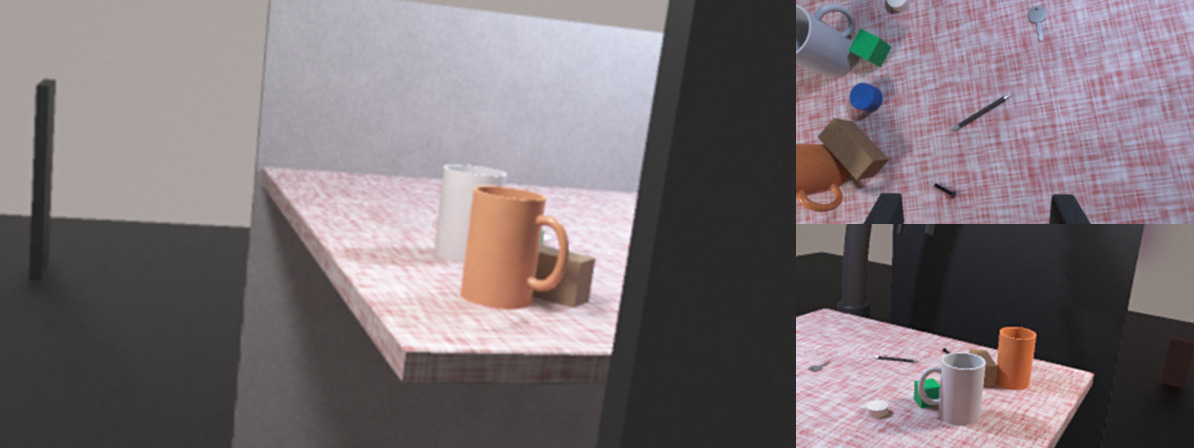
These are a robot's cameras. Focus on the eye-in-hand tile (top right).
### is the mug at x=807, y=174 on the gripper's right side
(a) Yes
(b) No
b

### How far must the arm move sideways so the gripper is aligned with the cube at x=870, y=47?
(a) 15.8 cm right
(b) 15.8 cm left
b

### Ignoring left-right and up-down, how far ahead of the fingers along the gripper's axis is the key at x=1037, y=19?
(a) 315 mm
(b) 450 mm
a

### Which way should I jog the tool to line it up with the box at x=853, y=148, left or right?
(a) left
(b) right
a

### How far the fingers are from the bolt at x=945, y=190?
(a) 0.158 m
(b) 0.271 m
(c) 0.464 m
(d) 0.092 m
b

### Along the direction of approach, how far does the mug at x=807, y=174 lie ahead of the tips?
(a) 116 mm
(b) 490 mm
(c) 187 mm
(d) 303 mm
c

